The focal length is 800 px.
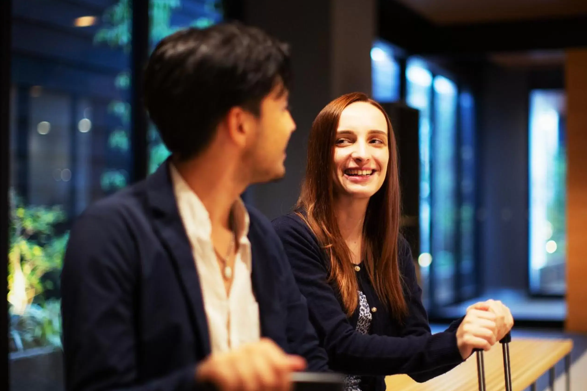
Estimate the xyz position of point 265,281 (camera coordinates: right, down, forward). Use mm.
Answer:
(-48, 146, 1362)

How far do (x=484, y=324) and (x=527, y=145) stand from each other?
10311 millimetres

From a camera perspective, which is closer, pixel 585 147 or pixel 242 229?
pixel 242 229

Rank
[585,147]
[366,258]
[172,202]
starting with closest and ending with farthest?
[172,202] < [366,258] < [585,147]

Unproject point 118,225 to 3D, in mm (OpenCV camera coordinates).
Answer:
(-253, 44, 1160)

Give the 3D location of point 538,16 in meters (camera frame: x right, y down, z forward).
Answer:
(2.47, -1.82, 8.08)

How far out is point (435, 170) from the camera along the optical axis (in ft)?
32.2

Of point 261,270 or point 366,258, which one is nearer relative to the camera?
point 261,270

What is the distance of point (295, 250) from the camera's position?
1897 millimetres

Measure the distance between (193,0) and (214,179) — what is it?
4.50 m

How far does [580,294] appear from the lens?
27.5 ft

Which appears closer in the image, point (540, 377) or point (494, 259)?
point (540, 377)

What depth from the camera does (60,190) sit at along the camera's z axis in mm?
4449

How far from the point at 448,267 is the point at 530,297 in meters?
1.64

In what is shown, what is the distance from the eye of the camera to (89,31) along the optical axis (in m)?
4.64

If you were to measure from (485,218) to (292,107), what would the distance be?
688 centimetres

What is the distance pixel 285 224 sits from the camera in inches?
76.7

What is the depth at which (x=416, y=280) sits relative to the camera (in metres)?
2.13

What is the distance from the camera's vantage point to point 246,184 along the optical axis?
1.30m

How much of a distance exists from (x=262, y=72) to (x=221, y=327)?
398 millimetres

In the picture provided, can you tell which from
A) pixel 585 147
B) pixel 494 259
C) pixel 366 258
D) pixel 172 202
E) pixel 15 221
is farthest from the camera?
pixel 494 259

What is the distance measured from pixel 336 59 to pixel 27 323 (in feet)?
9.02

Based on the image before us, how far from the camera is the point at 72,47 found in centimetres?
453
